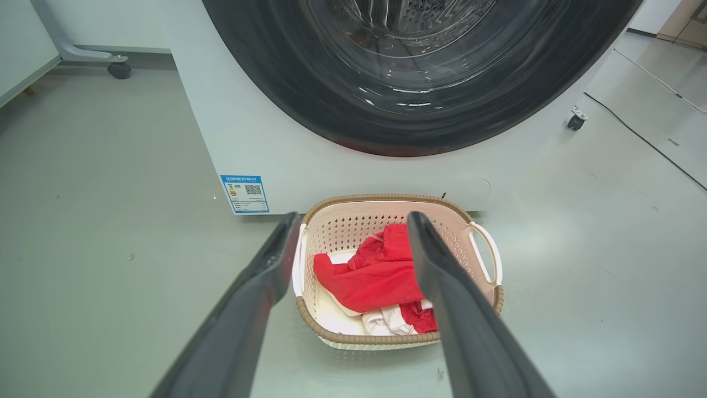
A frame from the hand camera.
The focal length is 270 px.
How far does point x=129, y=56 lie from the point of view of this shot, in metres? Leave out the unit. 0.969
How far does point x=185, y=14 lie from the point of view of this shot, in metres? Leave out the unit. 0.302
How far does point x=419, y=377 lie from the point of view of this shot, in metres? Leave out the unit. 0.443
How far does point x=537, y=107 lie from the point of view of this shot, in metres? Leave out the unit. 0.399
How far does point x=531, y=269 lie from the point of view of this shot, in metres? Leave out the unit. 0.642
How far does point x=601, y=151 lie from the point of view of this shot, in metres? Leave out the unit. 1.076
